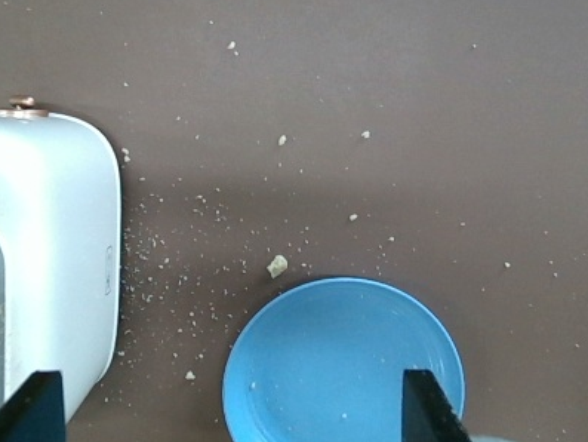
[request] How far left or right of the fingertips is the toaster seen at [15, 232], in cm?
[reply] It's 13.1 cm to the left.
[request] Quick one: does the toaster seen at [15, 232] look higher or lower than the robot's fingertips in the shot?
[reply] In the shot, the toaster seen at [15, 232] appears higher than the robot's fingertips.
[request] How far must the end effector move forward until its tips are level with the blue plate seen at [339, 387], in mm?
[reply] About 308 mm, forward only.
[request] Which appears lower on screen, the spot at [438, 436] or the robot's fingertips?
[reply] In the photo, the spot at [438, 436] appears lower than the robot's fingertips.
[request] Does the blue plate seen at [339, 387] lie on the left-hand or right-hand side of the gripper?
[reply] My answer: right.
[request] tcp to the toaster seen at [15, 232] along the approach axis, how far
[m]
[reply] Close to 0.152 m.
